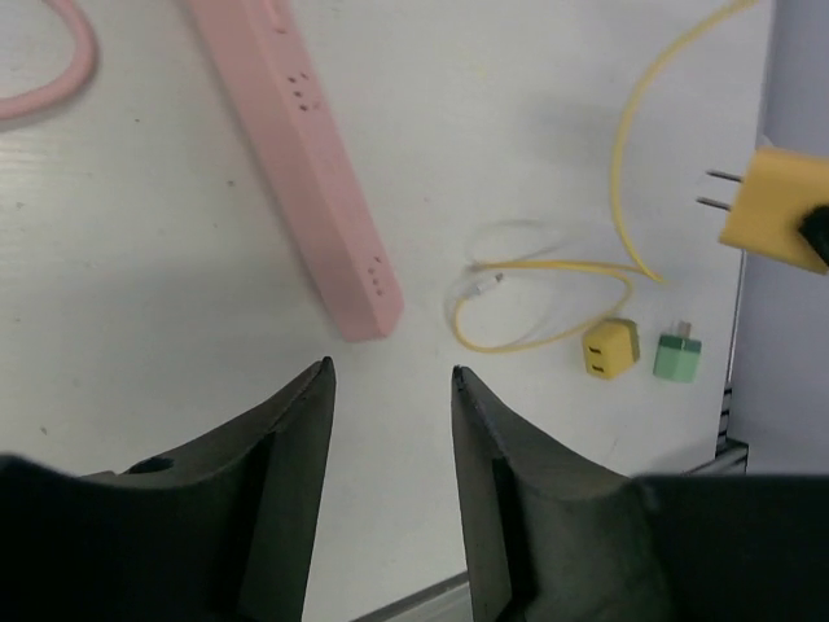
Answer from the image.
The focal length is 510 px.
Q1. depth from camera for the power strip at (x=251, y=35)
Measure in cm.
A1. About 22.0 cm.

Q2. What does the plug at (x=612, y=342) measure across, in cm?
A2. I'd put it at 4.8 cm.

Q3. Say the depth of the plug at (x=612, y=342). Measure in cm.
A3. Somewhere near 42.9 cm.

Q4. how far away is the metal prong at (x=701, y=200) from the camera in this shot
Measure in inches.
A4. 20.8 in, roughly.

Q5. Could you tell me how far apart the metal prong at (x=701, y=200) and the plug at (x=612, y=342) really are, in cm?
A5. Looks like 22.0 cm.

